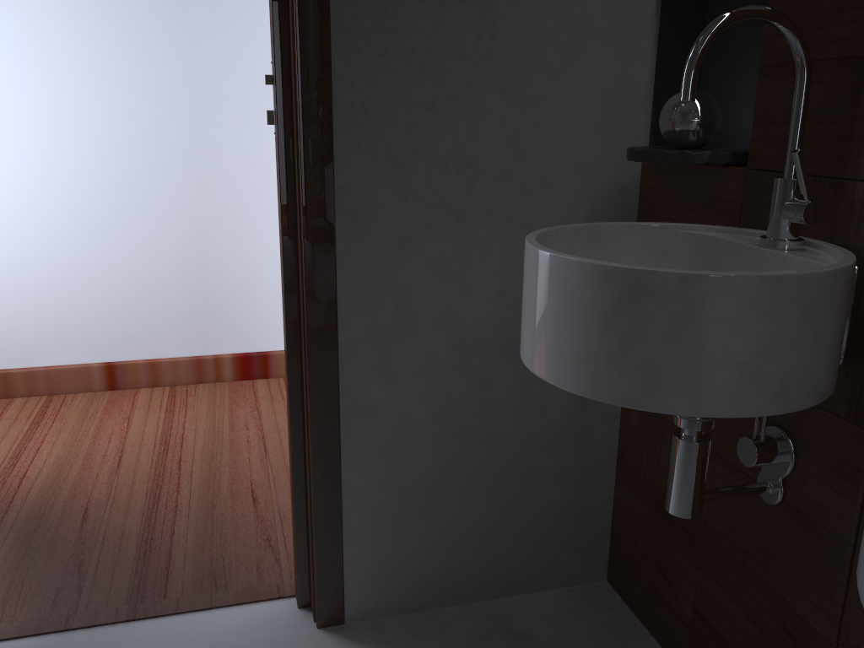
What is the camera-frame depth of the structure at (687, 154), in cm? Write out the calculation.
Edge pixels: (626, 153), (747, 159)
Actual size across the view: about 21.3 cm
Size in pixels = sqrt((747 - 626)^2 + (159 - 153)^2) = 121 px
Focal length: about 750 px
Distance = focal length * actual size / size in pixels = 750 * 21.3 / 121 = 132.0 cm
